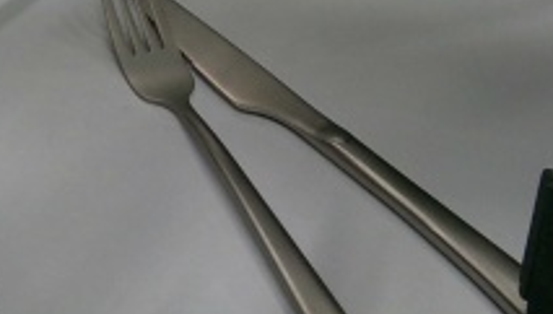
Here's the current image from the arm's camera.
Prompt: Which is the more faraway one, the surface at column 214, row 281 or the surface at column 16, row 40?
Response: The surface at column 16, row 40

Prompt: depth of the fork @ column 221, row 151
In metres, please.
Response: 0.182 meters

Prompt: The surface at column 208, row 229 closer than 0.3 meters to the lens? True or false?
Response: True

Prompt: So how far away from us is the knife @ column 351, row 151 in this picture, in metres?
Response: 0.192 meters

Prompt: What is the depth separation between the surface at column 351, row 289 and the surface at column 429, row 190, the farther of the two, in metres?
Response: 0.032 meters

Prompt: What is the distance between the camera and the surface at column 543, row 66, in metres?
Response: 0.258 meters

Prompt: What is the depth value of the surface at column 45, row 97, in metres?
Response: 0.186 meters

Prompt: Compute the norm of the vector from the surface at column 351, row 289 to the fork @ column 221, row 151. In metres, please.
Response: 0.058 meters

